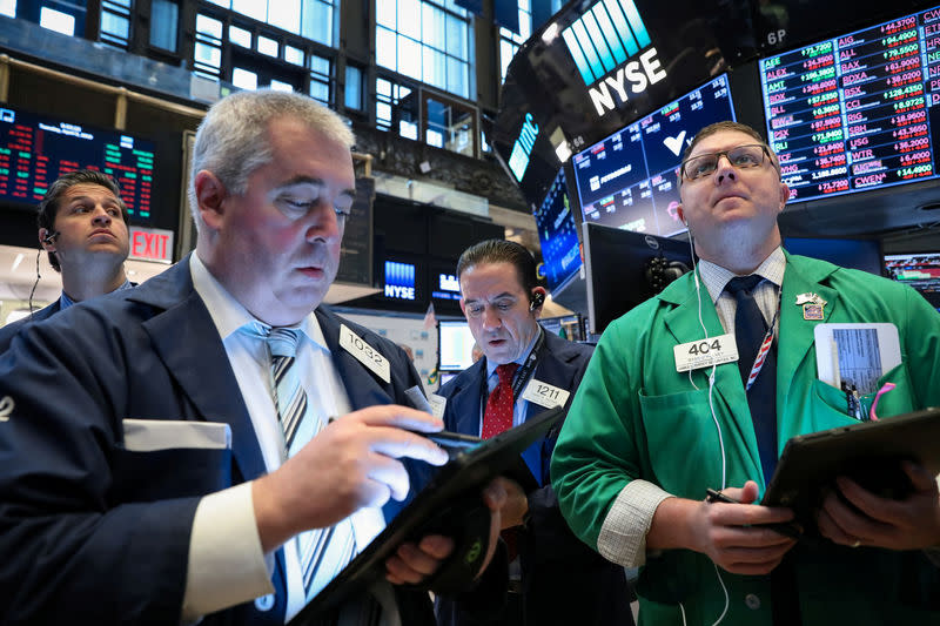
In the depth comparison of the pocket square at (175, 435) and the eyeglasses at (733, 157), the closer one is the pocket square.
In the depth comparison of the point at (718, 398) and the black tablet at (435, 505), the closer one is the black tablet at (435, 505).
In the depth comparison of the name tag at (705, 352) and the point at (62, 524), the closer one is the point at (62, 524).
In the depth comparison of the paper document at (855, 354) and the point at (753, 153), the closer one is the paper document at (855, 354).
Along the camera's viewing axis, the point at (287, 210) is 80 centimetres out.
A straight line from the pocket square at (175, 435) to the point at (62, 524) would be 12 centimetres long.
